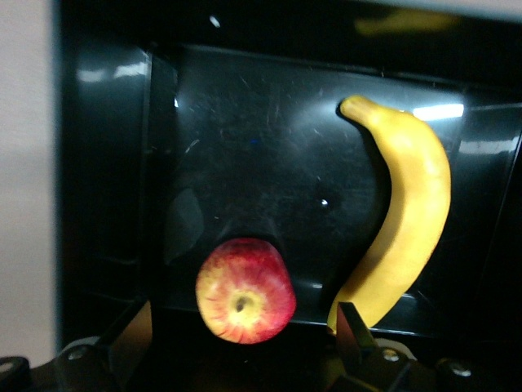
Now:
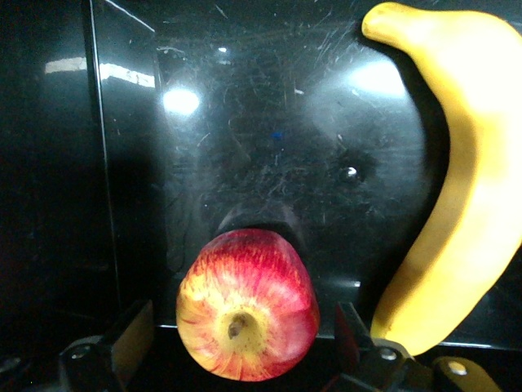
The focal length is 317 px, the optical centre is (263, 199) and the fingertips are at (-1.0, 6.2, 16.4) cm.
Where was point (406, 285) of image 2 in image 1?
[357, 284]
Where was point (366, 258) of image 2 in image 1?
[329, 265]
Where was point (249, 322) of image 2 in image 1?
[249, 302]
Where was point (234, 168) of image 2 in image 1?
[241, 193]
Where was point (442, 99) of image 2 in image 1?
[389, 161]
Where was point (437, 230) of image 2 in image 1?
[379, 248]
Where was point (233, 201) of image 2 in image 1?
[236, 216]
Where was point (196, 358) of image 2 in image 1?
[210, 325]
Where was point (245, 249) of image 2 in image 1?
[251, 252]
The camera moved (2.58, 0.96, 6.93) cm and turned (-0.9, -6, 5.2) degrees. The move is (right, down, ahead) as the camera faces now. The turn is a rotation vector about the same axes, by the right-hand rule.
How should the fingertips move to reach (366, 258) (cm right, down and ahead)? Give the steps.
In image 1: (329, 265)
Lens distortion: small
With the camera's turn undone = (329, 265) rotated by (0.9, 6, -5.2) degrees = (370, 254)
Shift in x = 370 - 366 = 4 px, too small to triangulate
Depth ≈ 19.5 cm
Right of the camera = (x - centre x) · depth / focal length = (366 - 263) · 19.5 / 317 = 6.3 cm
Down from the camera = (y - centre y) · depth / focal length = (258 - 199) · 19.5 / 317 = 3.6 cm
From the fingertips = (right, down, depth) - fingertips = (6.3, 3.6, 19.5) - (-1.0, 6.2, 16.4) = (7.3, -2.6, 3.1) cm
Would closing now pinch that exact spot? no
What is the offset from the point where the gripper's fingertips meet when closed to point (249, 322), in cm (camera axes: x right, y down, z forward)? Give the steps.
In image 1: (249, 302)
Lens distortion: small
With the camera's turn undone = (249, 302) rotated by (0.9, 6, -5.2) degrees = (291, 296)
Shift in x = 291 - 249 = 42 px
Pixels from centre = 291 - 263 = 28 px
Depth = (focal length · move right - pixels from centre · move ahead) / shift = (317 · 2.58 - 28 · 6.93) / 42 = (817.86 - 194.04) / 42 = 623.82 / 42 = 14.9 cm
Right of the camera = (x - centre x) · depth / focal length = (249 - 263) · 14.9 / 317 = -0.7 cm
Down from the camera = (y - centre y) · depth / focal length = (322 - 199) · 14.9 / 317 = 5.8 cm
From the fingertips = (right, down, depth) - fingertips = (-0.7, 5.8, 14.9) - (-1.0, 6.2, 16.4) = (0.3, -0.4, -1.5) cm
Would closing now pinch that exact spot? yes
